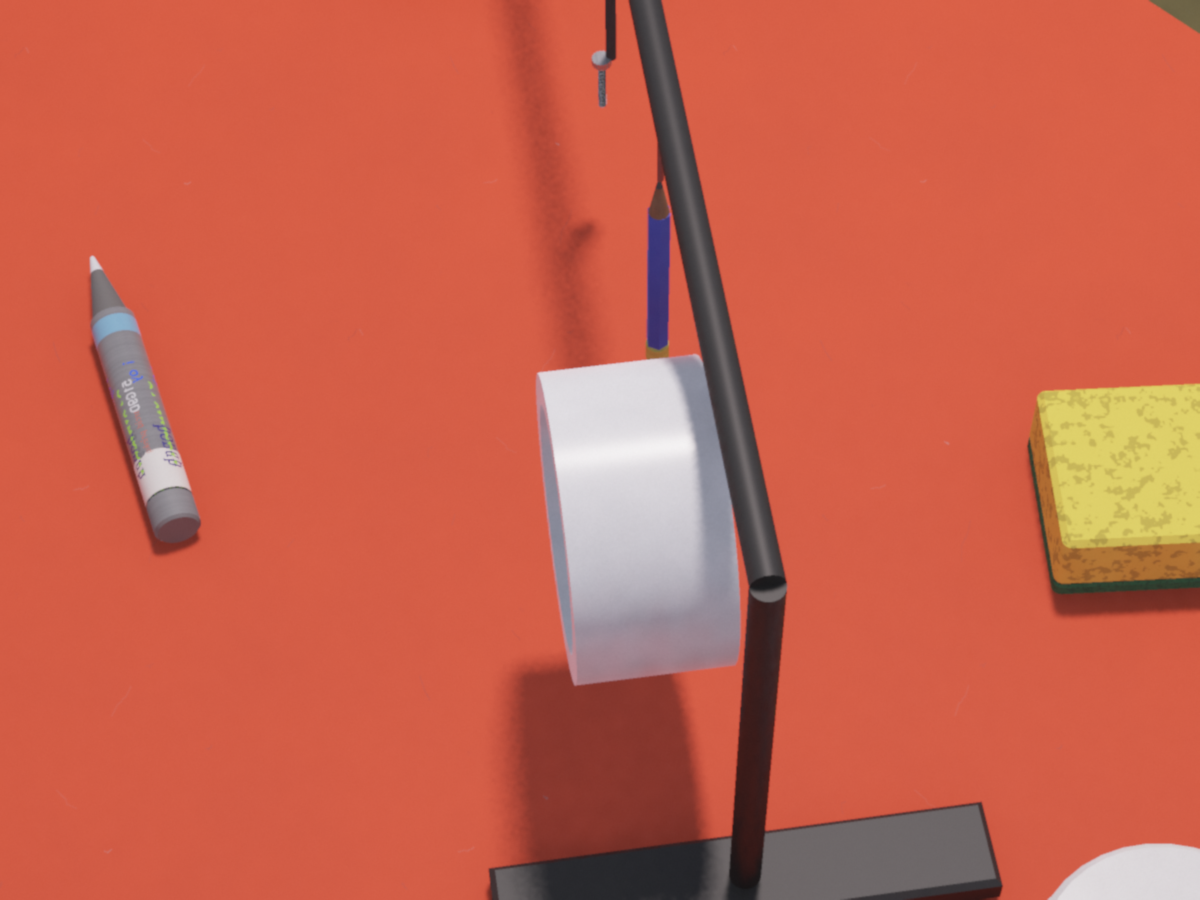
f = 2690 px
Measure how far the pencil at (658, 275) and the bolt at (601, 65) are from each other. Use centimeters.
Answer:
about 11.1 centimetres
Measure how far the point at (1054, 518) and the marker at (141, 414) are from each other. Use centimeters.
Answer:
about 31.9 centimetres
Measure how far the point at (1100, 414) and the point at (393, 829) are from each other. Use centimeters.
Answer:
about 27.9 centimetres
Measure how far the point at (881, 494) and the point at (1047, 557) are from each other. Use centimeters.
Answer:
about 6.2 centimetres
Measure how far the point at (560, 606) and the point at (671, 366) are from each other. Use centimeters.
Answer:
about 9.2 centimetres
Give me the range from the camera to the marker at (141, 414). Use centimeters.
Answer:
about 94.7 centimetres
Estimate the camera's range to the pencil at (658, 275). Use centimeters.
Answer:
about 87.8 centimetres
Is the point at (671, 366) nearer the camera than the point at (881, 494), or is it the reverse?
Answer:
the point at (671, 366)
